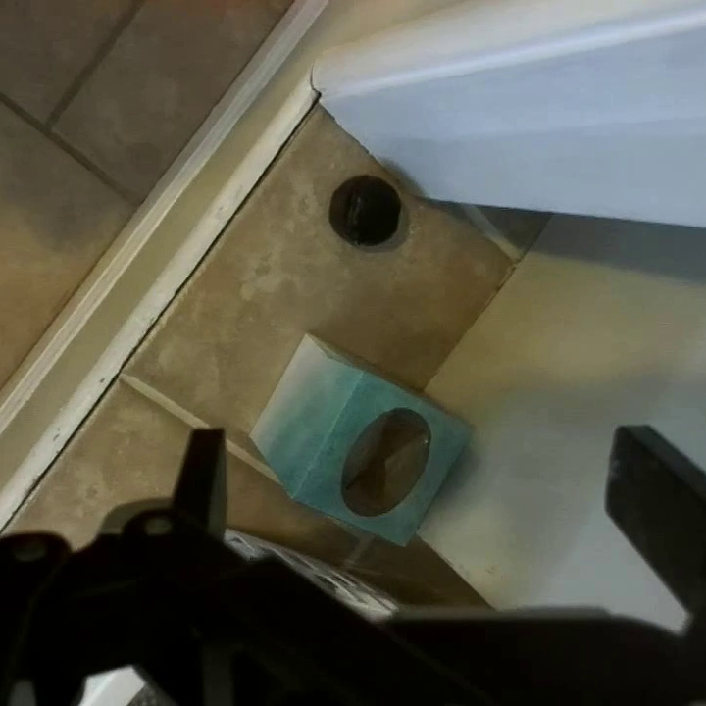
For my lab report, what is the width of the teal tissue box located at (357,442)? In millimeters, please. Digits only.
111

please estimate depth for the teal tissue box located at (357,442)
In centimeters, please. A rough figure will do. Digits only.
54

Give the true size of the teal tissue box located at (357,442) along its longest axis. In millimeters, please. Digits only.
162

